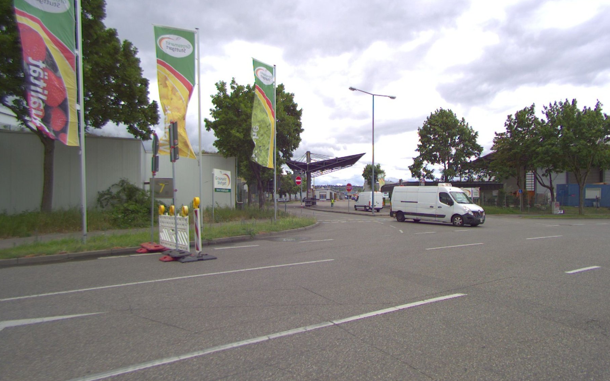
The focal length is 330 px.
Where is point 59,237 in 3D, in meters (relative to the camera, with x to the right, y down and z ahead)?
(-7.74, 1.41, 10.57)

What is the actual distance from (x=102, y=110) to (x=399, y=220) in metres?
17.9

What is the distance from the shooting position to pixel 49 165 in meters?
14.7

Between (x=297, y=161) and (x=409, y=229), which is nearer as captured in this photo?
(x=409, y=229)

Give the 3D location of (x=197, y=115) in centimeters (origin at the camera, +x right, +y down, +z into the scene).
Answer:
(-427, -287, 1336)

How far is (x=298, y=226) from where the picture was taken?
51.8 feet

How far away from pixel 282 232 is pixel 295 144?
14207 mm

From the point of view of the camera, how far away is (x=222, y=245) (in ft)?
33.9

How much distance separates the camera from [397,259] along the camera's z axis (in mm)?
7808

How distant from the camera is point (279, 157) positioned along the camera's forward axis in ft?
75.0

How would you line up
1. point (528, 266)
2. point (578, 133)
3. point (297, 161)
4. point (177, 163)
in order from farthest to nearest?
point (297, 161), point (578, 133), point (177, 163), point (528, 266)

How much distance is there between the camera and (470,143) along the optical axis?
146 feet

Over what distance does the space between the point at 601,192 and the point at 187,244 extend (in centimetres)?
5594

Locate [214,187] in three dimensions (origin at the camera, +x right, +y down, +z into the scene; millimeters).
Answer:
(-5339, -184, 19784)

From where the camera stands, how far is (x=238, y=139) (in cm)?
2212

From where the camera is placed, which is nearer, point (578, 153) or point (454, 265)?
point (454, 265)

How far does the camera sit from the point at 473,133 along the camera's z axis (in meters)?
43.7

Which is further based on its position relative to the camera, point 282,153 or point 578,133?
point 578,133

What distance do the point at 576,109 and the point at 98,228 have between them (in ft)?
137

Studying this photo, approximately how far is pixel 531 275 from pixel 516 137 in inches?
1680

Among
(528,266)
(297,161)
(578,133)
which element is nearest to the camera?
(528,266)

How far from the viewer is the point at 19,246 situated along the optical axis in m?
9.39

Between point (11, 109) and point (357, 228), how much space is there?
15.3 metres
